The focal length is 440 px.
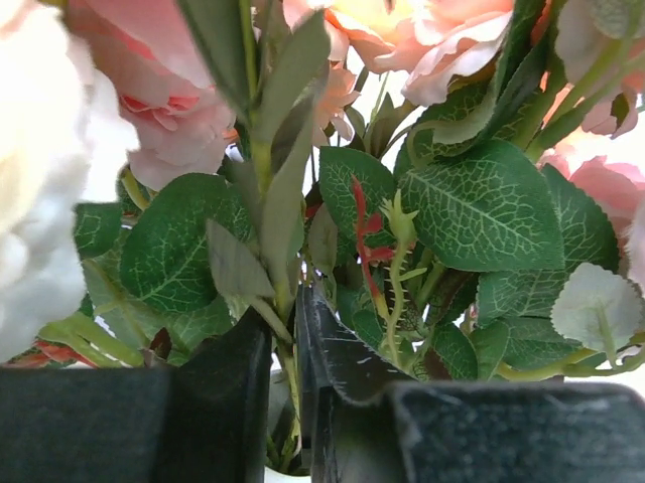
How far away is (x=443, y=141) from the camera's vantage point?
3.91 inches

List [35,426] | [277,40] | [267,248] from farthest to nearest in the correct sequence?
[267,248] > [277,40] > [35,426]

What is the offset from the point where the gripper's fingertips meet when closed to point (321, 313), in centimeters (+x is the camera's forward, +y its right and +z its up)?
(-3.2, 1.1, 0.0)

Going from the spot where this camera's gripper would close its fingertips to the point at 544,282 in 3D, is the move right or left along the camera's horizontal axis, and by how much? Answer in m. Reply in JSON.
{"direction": "right", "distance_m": 0.064}

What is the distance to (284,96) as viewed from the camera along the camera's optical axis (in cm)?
9.5

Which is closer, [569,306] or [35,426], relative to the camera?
[35,426]

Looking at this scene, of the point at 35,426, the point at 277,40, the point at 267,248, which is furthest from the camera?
the point at 267,248

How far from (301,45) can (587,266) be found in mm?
79

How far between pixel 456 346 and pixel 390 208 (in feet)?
0.177

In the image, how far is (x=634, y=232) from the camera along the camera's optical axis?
96 millimetres

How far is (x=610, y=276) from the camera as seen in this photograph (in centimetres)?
10.1

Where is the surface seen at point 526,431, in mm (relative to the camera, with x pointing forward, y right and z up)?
(31, 14, -13)

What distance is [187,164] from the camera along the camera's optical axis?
11.3 centimetres

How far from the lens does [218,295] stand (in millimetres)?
111

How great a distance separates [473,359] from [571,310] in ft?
0.129

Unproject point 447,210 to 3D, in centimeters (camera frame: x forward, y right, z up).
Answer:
(10.4, 2.9, 0.7)

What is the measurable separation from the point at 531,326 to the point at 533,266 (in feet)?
0.115

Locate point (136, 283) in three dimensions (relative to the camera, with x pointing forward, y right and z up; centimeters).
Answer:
(9.8, -4.3, -1.0)

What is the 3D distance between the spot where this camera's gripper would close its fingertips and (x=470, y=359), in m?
0.061

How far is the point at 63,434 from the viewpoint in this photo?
0.100ft

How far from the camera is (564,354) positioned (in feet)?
0.426

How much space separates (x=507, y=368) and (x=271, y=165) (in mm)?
113

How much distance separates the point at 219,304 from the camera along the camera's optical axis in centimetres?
11.2

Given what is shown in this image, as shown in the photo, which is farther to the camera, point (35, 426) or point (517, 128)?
point (517, 128)

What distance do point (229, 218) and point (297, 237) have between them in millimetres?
19

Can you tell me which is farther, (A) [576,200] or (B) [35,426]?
(A) [576,200]
